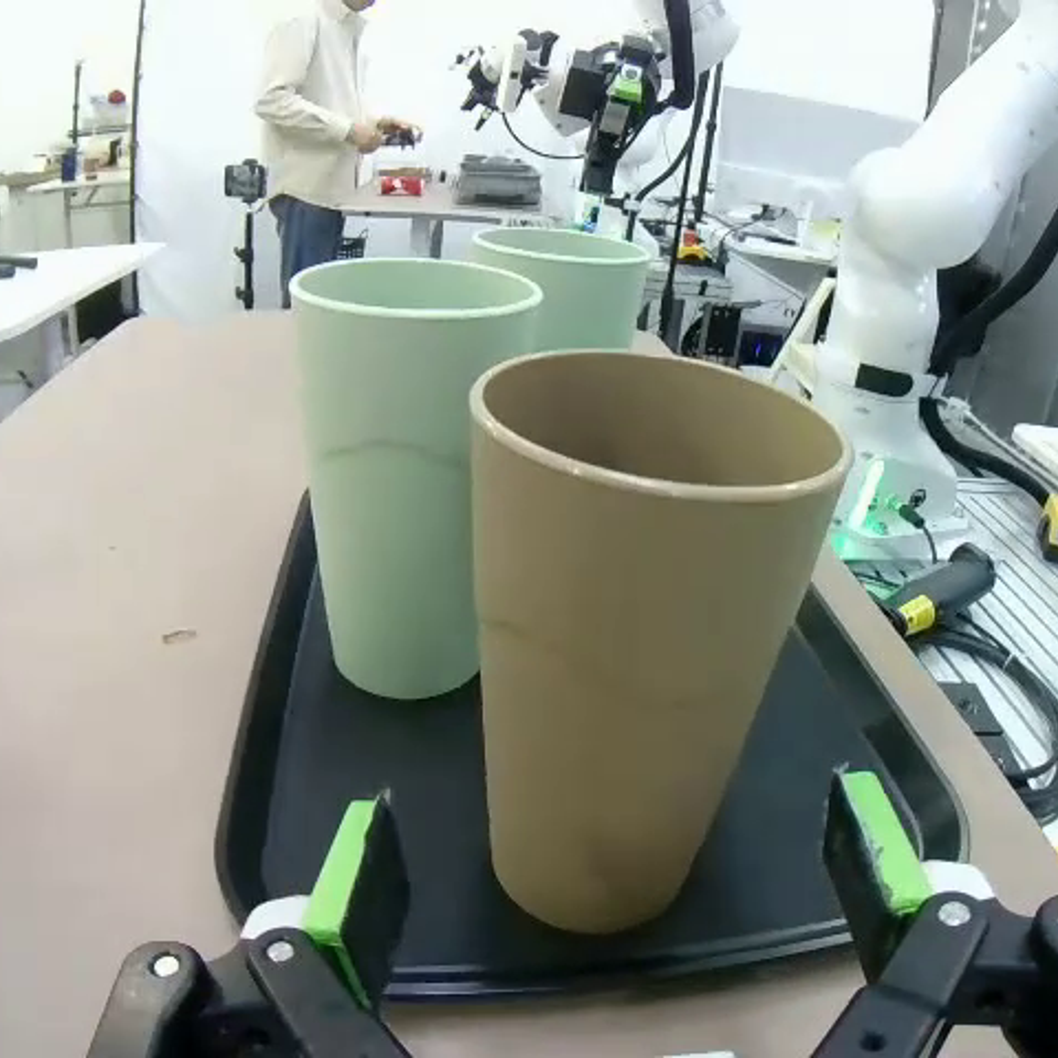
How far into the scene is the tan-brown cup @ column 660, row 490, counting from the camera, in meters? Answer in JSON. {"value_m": 0.141}
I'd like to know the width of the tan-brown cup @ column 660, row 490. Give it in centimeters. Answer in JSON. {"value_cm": 7.0}
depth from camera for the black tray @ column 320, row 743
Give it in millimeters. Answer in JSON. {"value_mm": 278}
